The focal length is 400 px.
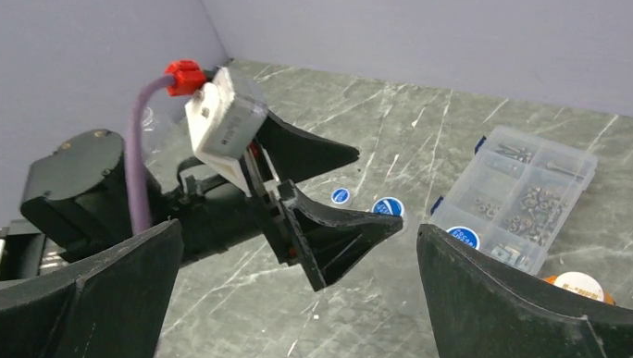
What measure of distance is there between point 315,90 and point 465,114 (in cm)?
30.1

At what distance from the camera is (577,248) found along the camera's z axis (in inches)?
19.43

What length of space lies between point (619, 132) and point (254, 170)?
0.562m

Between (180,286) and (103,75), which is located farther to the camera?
(103,75)

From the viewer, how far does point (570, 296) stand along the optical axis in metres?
0.081

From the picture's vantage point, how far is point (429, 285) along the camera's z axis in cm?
13.2

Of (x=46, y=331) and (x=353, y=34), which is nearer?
(x=46, y=331)

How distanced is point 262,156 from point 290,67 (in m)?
0.642

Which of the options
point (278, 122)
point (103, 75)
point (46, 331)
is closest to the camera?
point (46, 331)

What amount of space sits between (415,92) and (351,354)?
1.523 ft

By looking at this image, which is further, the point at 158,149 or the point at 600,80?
the point at 158,149

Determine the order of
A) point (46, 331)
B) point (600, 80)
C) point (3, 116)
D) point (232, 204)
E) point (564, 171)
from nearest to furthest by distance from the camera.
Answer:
point (46, 331)
point (232, 204)
point (564, 171)
point (600, 80)
point (3, 116)

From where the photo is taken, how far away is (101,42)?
2.440 ft

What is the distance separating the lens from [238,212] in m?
0.286

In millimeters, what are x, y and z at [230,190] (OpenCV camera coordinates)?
(-61, 8, 287)

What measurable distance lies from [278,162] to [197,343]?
0.356 meters

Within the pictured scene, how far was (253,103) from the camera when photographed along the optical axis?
0.226 meters

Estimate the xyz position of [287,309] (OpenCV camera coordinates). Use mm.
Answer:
(-41, 182, 559)

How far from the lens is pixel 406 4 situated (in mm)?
631

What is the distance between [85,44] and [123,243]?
2.465 ft

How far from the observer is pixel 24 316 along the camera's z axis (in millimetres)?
70

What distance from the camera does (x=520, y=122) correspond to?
625 millimetres

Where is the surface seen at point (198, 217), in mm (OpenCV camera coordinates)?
(-83, 27, 283)
